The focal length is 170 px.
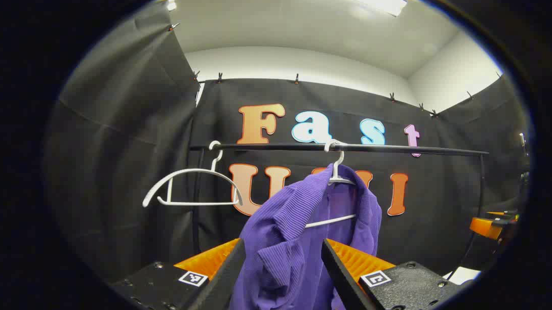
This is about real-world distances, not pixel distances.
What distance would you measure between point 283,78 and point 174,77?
745 millimetres

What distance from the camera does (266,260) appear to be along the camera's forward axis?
0.565 ft

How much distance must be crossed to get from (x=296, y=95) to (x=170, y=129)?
0.789 meters

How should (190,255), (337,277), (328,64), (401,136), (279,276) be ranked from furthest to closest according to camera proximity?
(328,64) > (401,136) > (190,255) > (279,276) > (337,277)

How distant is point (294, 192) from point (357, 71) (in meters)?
2.422

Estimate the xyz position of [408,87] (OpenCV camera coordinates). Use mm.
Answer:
(2116, -1297, 1731)

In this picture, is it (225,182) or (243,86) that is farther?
(243,86)

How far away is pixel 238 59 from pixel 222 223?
2.341 metres

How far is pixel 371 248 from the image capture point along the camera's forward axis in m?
0.247

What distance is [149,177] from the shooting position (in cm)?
52.6

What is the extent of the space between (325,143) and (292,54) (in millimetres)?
2278

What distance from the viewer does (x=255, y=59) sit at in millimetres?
1925

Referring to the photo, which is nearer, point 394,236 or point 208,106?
point 394,236

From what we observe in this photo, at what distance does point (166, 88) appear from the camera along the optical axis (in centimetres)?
62.4

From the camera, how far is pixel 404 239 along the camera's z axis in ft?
1.928

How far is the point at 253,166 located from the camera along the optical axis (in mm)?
820

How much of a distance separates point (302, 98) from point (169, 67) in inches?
32.79

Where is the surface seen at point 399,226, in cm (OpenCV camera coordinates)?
(69.8, 45.7, 62.9)

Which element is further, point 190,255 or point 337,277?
point 190,255

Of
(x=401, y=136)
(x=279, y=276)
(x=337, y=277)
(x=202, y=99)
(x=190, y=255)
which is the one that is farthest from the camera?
(x=202, y=99)

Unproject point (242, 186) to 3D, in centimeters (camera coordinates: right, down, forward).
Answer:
(-17.5, 18.1, 80.5)

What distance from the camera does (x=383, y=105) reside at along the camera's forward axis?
924 millimetres

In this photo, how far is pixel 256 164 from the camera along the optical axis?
0.825 m
